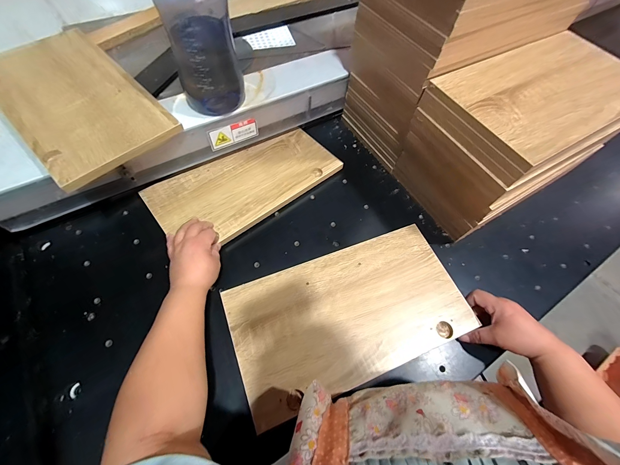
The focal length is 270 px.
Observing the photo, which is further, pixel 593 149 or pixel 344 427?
pixel 593 149

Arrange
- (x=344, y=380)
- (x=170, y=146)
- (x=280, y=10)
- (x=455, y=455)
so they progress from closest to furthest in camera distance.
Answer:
(x=455, y=455) → (x=344, y=380) → (x=170, y=146) → (x=280, y=10)

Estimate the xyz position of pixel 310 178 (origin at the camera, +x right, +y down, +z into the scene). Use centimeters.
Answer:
(0.2, -11.2, 56.4)

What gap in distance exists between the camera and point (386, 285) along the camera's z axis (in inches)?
17.85

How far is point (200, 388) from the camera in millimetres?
329

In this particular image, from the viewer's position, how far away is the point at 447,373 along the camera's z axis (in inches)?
16.67

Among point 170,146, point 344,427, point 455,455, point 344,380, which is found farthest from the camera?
point 170,146

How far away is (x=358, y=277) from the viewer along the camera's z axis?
0.458m

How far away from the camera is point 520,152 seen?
360mm

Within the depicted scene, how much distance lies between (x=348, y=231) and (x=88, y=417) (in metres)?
0.489

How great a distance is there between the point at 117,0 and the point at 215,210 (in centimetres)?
62.6

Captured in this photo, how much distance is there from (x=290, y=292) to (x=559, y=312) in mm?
1702

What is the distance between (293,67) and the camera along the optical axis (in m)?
0.584

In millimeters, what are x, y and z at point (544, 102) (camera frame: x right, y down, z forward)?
(356, -197, 416)

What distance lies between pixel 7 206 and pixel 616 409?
0.878m

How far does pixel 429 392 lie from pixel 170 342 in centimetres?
29.4

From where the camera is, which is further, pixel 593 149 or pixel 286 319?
pixel 593 149

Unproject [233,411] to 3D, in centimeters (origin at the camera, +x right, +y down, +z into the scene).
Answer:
(-10.7, 25.0, 38.2)

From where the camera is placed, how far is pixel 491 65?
45.6 centimetres

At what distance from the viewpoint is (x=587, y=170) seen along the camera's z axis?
655 millimetres

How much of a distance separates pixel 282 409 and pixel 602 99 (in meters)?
0.659

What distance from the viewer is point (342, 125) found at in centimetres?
66.9
